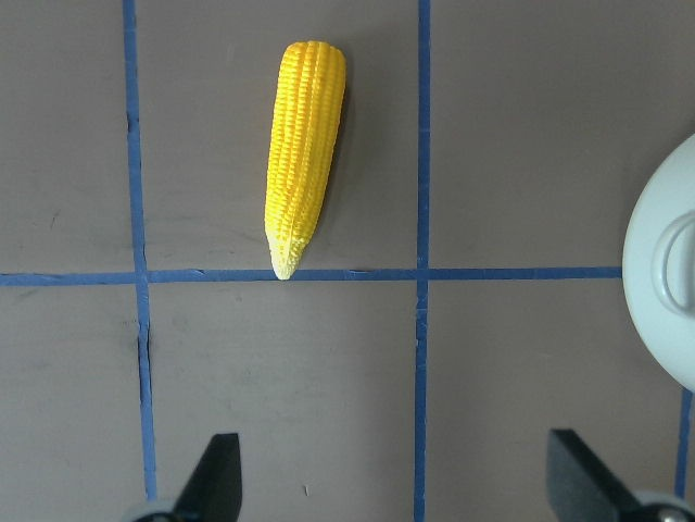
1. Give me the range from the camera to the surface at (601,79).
41.7 centimeters
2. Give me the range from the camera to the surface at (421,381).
44.3 centimeters
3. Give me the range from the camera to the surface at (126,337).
43.3 centimeters
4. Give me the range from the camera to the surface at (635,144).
42.3 centimeters
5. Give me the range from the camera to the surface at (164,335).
43.4 centimeters
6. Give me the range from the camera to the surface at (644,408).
44.9 centimeters
